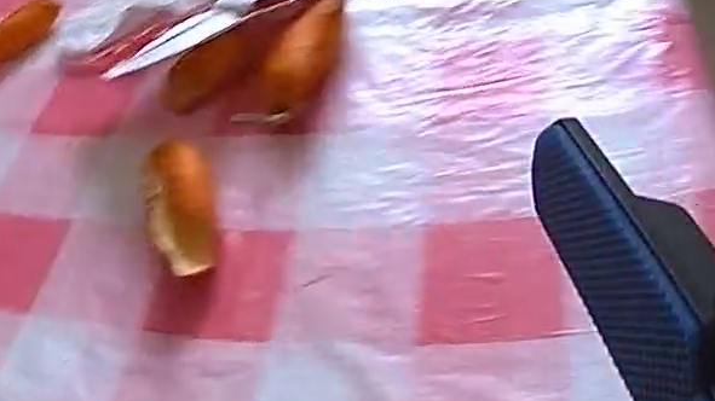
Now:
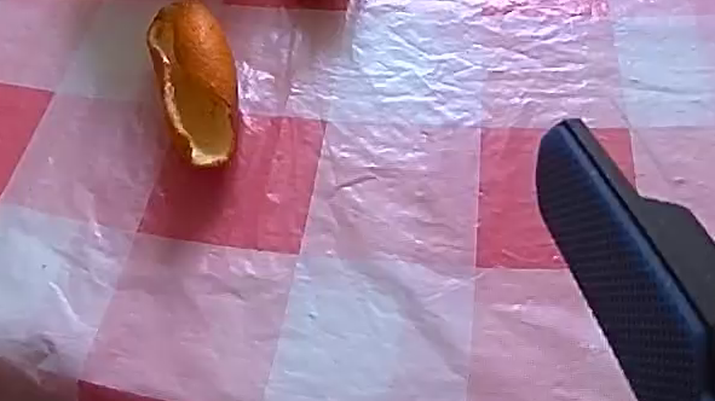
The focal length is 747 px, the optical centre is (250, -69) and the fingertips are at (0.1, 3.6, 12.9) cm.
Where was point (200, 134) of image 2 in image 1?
[187, 249]
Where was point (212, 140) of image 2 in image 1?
[196, 254]
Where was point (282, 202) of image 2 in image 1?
[255, 300]
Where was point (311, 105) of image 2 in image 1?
[281, 218]
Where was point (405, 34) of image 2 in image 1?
[364, 149]
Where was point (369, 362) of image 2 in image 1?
out of view
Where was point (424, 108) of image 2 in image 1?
[377, 213]
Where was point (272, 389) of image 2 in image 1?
out of view
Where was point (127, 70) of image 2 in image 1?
[129, 199]
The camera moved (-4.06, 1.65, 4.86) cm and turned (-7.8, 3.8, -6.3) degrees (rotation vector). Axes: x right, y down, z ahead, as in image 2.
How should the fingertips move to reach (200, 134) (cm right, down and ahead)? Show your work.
Match in image 1: (187, 249)
Lens distortion: too large to triangulate
Depth ≈ 24.3 cm
Right of the camera ≈ -1.7 cm
Down from the camera ≈ 6.8 cm
From the fingertips = (right, down, depth) - fingertips = (-1.7, 6.8, 24.3) - (0.1, 3.6, 12.9) = (-1.8, 3.2, 11.4) cm
Between the fingers? no
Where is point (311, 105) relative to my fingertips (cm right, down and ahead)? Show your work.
Match in image 1: (281, 218)
Lens distortion: significant, but it mostly cancels in the depth
With the camera's turn undone = (281, 218) rotated by (7.8, -3.8, 6.3) degrees = (206, 106)
Disparity in x = 206 - 311 = -105 px
Pixels from centre = 206 - 250 = -44 px
Depth = (focal length × move right - pixels from centre × move ahead) / disparity = (747 × (-4.06) - (-44) × 4.86) / (-105) = (-3032.82 - (-213.84)) / (-105) = -2818.98 / (-105) = 26.8 cm
Right of the camera = (x - centre x) × depth / focal length = (311 - 250) × 26.8 / 747 = 2.2 cm
Down from the camera = (y - centre y) × depth / focal length = (105 - (-69)) × 26.8 / 747 = 6.2 cm
From the fingertips = (right, down, depth) - fingertips = (2.2, 6.2, 26.8) - (0.1, 3.6, 12.9) = (2.1, 2.6, 13.9) cm
Between the fingers? no
